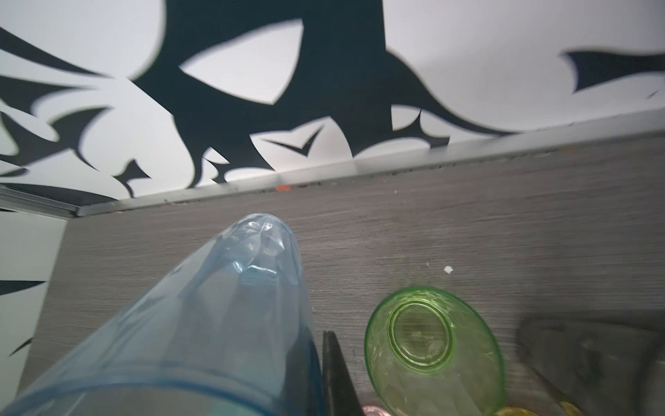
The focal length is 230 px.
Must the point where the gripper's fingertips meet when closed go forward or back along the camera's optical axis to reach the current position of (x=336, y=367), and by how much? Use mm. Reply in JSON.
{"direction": "back", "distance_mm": 24}

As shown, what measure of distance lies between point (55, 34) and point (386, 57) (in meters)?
0.269

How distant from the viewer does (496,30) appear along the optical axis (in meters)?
0.174

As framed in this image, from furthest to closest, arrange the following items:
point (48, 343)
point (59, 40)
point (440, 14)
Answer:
point (48, 343), point (59, 40), point (440, 14)

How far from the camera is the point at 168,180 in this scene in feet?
1.341

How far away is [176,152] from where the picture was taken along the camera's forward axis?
0.331m

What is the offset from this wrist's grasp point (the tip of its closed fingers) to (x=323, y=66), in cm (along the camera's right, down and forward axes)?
(-0.1, -16.7, 10.8)

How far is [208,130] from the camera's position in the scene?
0.285m

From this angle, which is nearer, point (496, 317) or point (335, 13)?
point (335, 13)

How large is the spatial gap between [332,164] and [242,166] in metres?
0.137

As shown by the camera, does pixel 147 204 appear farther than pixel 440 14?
Yes

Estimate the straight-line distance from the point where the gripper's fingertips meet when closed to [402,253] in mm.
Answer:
196

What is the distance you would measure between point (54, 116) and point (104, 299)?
0.295 m

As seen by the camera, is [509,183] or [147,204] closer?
[509,183]

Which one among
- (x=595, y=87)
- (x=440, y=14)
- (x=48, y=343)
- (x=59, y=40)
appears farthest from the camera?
(x=48, y=343)

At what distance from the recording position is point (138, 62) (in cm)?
20.6

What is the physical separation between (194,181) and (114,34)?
0.807ft

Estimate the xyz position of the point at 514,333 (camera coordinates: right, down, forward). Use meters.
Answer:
(0.178, 0.108, 0.216)

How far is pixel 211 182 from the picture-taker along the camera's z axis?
1.338 ft

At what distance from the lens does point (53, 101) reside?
25.2cm

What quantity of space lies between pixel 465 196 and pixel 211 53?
28.7 cm

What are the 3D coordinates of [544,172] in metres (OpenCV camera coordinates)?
(0.236, -0.037, 0.248)

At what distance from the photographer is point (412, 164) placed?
11.83 inches

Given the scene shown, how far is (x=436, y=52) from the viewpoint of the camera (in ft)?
0.623

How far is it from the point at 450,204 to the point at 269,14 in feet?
0.805

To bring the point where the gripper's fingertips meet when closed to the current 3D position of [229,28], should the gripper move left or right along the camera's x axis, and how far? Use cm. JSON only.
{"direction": "left", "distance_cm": 7.2}

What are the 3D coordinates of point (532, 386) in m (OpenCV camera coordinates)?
(0.181, 0.142, 0.201)
